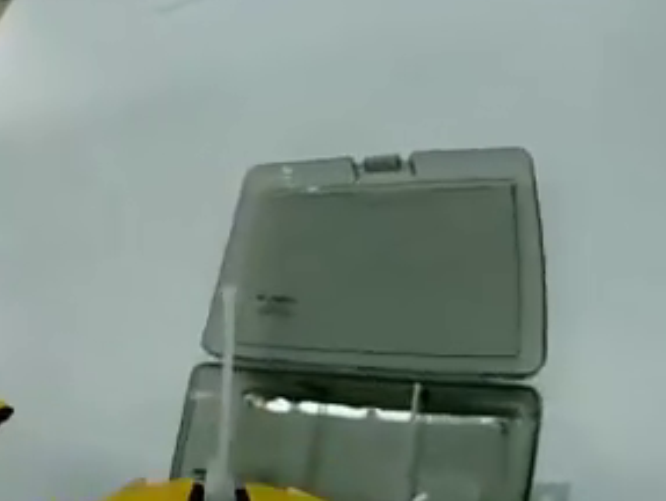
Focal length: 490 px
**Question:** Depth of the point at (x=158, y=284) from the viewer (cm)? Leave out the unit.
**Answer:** 31.3

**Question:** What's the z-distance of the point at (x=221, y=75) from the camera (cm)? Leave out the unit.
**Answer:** 38.4

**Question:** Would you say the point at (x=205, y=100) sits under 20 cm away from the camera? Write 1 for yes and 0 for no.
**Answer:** 0

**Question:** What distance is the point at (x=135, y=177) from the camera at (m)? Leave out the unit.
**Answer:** 0.364

